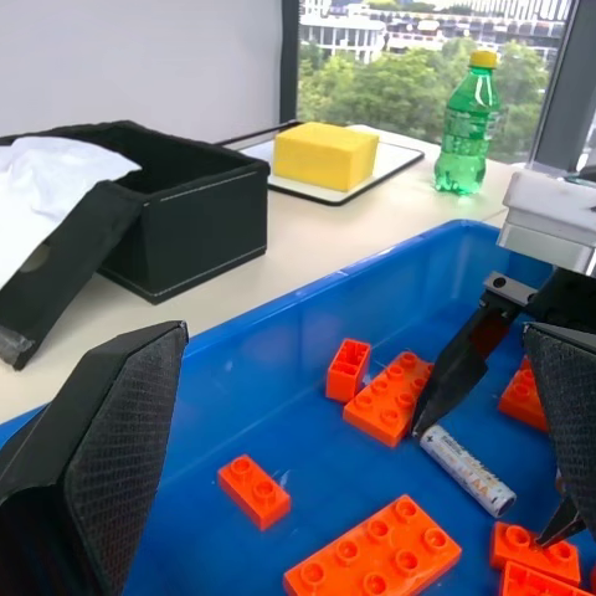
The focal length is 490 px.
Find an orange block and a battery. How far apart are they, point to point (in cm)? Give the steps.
Orange block: pixel (248, 484), depth ≈ 20.7 cm
Battery: pixel (493, 496), depth ≈ 20.5 cm
Difference across the image ≈ 10.4 cm
Depth difference = 20.7 - 20.5 = 0.2 cm
Distance = √(difference across the image² + depth difference²) = √(10.4² + 0.2²) = 10.4 cm
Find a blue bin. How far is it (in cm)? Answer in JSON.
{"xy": [251, 391], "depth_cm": 23.9}
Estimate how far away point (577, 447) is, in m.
0.082
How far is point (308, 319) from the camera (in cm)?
25.2
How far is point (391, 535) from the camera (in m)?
0.187
